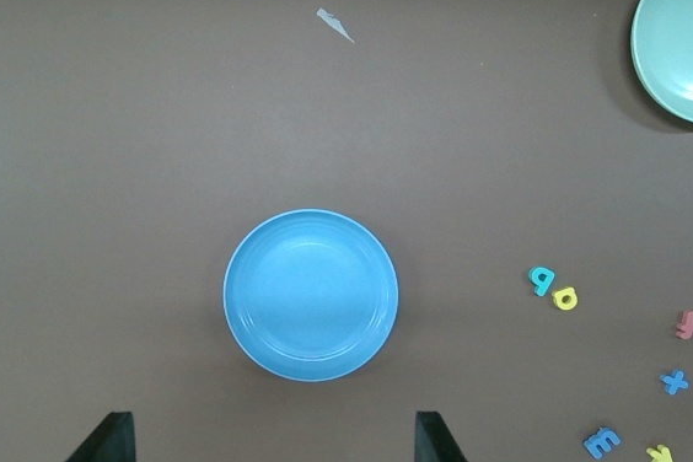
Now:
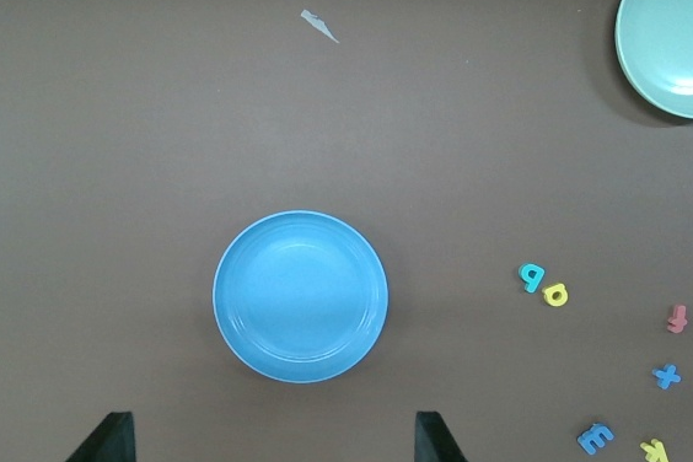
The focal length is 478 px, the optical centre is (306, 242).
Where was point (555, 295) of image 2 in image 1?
[565, 299]
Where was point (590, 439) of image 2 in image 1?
[596, 443]
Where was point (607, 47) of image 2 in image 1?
[622, 51]
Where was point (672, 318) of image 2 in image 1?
[681, 324]
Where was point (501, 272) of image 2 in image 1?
[512, 274]
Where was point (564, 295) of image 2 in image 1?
[574, 299]
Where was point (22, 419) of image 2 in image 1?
[29, 412]
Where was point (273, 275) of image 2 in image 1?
[283, 273]
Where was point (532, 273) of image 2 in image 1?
[542, 276]
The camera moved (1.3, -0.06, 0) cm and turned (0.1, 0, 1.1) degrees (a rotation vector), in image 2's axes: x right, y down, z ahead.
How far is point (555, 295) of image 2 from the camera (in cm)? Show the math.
Same point in image 1: (565, 299)
Lens distortion: small
With the camera's turn undone = (565, 299) rotated by (-0.1, 0, -1.1) degrees = (566, 295)
Parallax in x = 566 - 555 = 11 px
Pixels from centre = 566 - 306 = 260 px
Depth = (focal length * move right - pixels from centre * move ahead) / parallax = (478 * 1.3 - 260 * 0) / 11 = (621.4 - 0) / 11 = 621.4 / 11 = 56.5 cm
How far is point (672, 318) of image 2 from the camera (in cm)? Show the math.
Same point in image 1: (681, 324)
Lens distortion: small
With the camera's turn undone = (681, 324) rotated by (-0.1, 0, -1.1) degrees = (683, 318)
Parallax in x = 683 - 672 = 11 px
Pixels from centre = 683 - 306 = 377 px
Depth = (focal length * move right - pixels from centre * move ahead) / parallax = (478 * 1.3 - 377 * 0) / 11 = (621.4 - 0) / 11 = 621.4 / 11 = 56.5 cm
